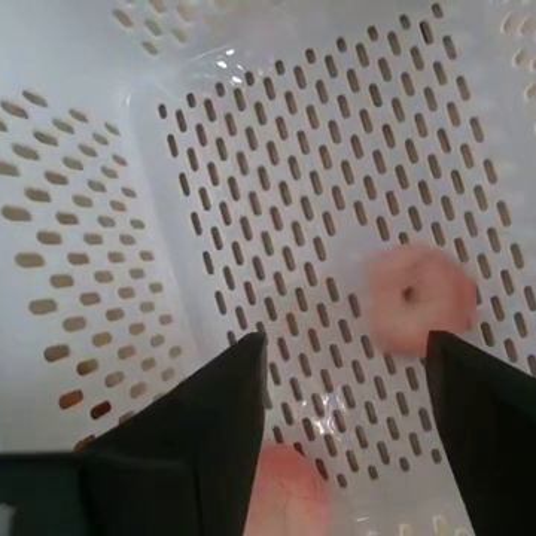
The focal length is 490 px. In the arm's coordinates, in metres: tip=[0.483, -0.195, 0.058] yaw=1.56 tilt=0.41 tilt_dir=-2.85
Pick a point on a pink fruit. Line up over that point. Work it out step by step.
Pink fruit: at (422, 288)
Spot straight below the gripper: (360, 329)
Offset right in the image ≈ 0.020 m
Offset up in the image ≈ 0.014 m
Image right, in the arm's axes = (cos(yaw), sin(yaw)) = (cos(1.56), sin(1.56)) = (0.011, 1.000)
Image up, in the arm's axes = (-sin(yaw), cos(yaw)) = (-1.000, 0.011)
Move = offset right · image right + offset up · image up = 0.020 · (0.011, 1.000) + 0.014 · (-1.000, 0.011) = (-0.014, 0.020) m
Goal = tip + move = (0.483, -0.195) + (-0.014, 0.020) = (0.469, -0.175) m
Length of the move = √((-0.014)² + 0.020²) = 0.024 m
Lined up before the move (within 0.02 m)? 0.024 ≥ 0.02, so no
